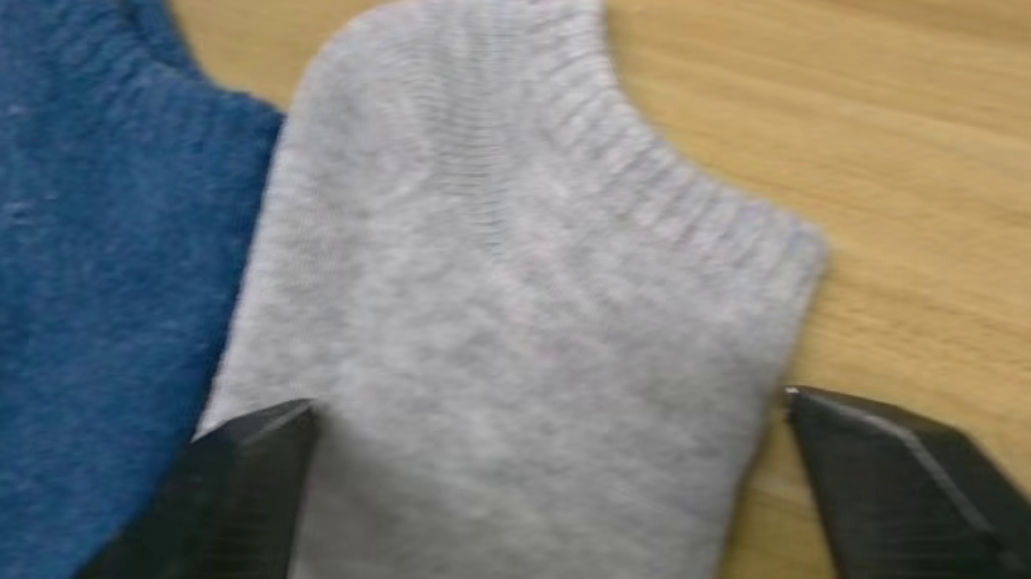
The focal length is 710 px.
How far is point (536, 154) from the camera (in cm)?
11.2
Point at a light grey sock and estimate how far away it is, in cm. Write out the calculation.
Position in the image: (538, 321)
Opposite edges: (233, 330), (746, 466)
Size in pixels = √((746 − 233)² + (466 − 330)²) = 531 px
True size ≈ 7.7 cm
Depth = focal length × true size / size in pixels = 710 × 7.7 / 531 = 10.3 cm
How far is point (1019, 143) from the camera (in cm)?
10.8
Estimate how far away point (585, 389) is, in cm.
9.8
